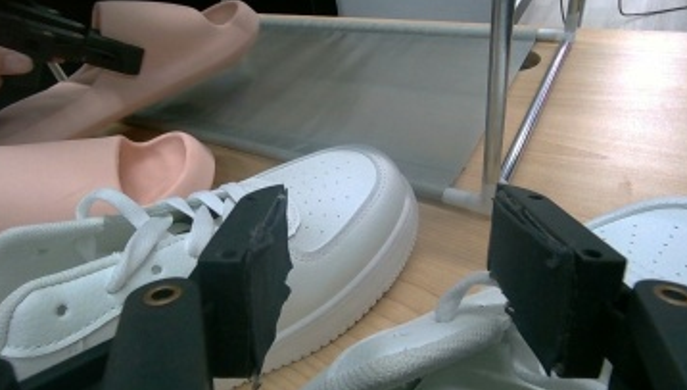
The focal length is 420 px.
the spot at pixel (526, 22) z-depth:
1.887 m.
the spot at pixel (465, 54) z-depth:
0.417 m.
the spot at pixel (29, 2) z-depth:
0.324 m.
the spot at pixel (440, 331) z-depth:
0.105 m.
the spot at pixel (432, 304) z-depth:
0.222 m.
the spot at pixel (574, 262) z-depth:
0.069 m.
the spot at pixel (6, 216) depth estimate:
0.245 m.
